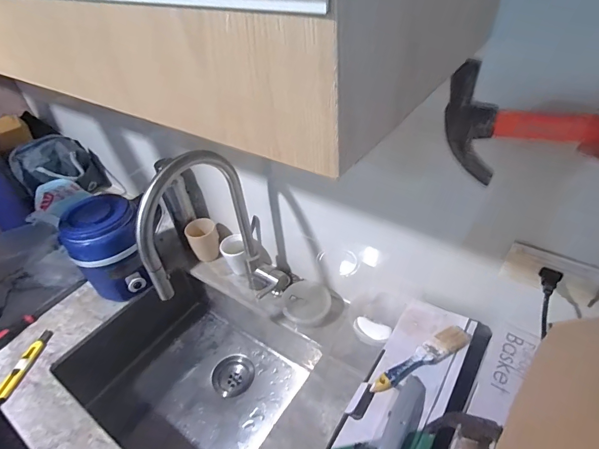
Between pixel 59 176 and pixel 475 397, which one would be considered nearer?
pixel 475 397

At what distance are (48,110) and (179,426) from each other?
4.141 ft

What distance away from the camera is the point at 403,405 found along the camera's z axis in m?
0.517

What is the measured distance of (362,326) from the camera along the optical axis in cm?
72.7

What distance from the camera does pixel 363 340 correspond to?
2.330ft

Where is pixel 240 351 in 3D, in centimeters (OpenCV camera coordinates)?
(-17.2, 37.3, 104.5)

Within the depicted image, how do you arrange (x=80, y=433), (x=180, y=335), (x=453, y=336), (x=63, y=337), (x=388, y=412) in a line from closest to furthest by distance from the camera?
(x=388, y=412)
(x=453, y=336)
(x=80, y=433)
(x=63, y=337)
(x=180, y=335)

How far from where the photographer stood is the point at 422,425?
508mm

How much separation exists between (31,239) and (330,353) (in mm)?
895

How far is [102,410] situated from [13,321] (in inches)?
12.86

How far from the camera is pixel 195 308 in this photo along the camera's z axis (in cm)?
114.4

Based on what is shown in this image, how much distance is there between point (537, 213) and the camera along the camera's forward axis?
1.803ft

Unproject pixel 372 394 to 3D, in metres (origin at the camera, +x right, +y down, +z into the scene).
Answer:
(0.116, 0.267, 0.554)

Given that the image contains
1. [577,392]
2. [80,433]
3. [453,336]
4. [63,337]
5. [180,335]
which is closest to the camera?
[577,392]

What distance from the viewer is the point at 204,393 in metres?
0.956

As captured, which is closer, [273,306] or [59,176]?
[273,306]

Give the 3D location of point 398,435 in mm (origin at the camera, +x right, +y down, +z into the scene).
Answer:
(139, 293, 489)

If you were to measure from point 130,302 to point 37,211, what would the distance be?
41.5 centimetres

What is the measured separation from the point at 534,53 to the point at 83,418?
3.355 feet

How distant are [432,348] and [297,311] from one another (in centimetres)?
34.2

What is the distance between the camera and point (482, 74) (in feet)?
1.901

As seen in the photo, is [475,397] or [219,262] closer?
[475,397]

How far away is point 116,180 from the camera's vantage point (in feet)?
4.412
